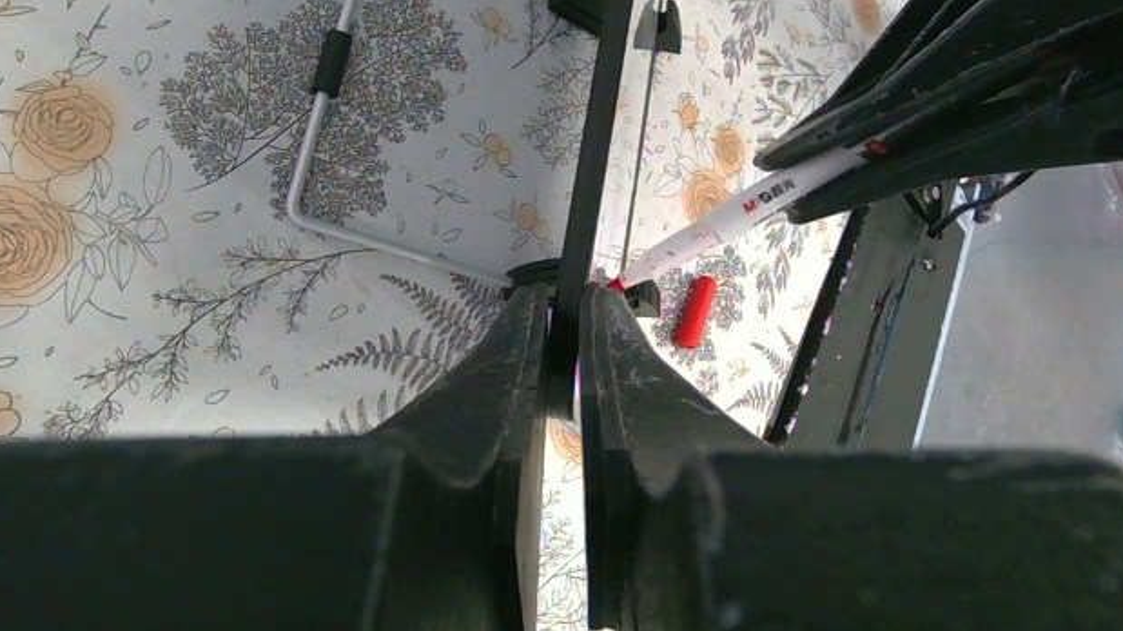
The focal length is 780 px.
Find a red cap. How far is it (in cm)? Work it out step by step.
Position in the image: (701, 300)
Edges: (684, 347), (709, 275)
Span in pixels = sqrt((709 - 684)^2 + (347 - 275)^2) = 76 px
Actual span ≈ 4.2 cm
Depth = focal length * actual span / span in pixels = 780 * 4.2 / 76 = 43.1 cm
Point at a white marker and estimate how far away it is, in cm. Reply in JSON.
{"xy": [764, 200], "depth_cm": 20.8}
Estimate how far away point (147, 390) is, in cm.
25.3
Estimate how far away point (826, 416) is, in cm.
48.5
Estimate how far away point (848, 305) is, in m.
0.517
